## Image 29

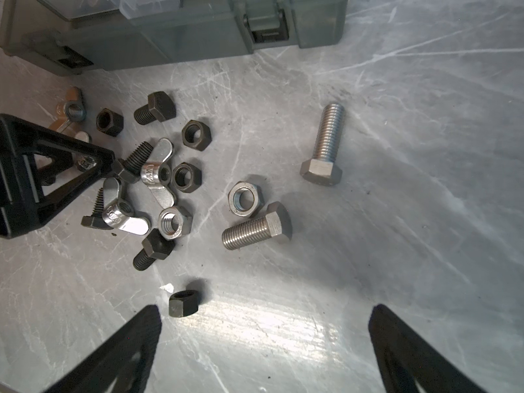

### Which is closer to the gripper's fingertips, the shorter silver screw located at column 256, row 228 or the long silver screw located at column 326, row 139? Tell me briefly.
The shorter silver screw.

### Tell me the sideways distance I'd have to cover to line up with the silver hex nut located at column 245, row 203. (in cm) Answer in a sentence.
It's 1.3 cm to the left.

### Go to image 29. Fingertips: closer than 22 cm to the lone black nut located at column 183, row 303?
Yes.

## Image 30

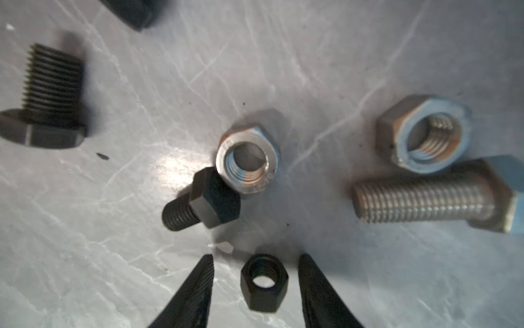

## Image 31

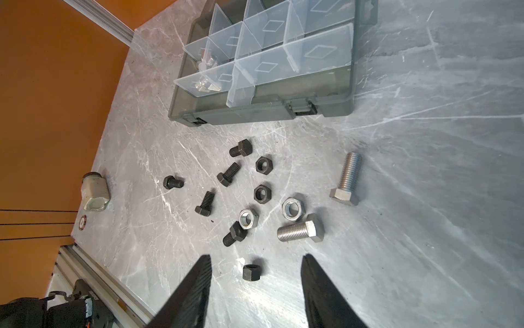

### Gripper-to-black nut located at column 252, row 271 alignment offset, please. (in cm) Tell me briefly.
Just 0.2 cm to the left and 11.7 cm down.

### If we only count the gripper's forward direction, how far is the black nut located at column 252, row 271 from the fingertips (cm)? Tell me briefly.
The black nut located at column 252, row 271: 7.3 cm.

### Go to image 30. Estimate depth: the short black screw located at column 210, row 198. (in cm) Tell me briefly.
6.7 cm.

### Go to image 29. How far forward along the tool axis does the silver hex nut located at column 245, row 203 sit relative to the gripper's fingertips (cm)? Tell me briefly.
8.9 cm more.

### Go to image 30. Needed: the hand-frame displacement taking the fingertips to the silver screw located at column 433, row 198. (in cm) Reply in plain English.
Approximately 6.3 cm to the right, 4.7 cm up and 1.1 cm back.

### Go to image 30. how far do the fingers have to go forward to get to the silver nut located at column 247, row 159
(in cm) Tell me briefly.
About 1.1 cm along the axis.

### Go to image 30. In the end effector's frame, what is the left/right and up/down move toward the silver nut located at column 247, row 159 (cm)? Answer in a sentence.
That's 0.2 cm to the left and 5.1 cm up.

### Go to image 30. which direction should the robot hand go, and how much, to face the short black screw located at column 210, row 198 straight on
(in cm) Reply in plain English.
1.6 cm to the left and 4.5 cm up, then it's aligned.

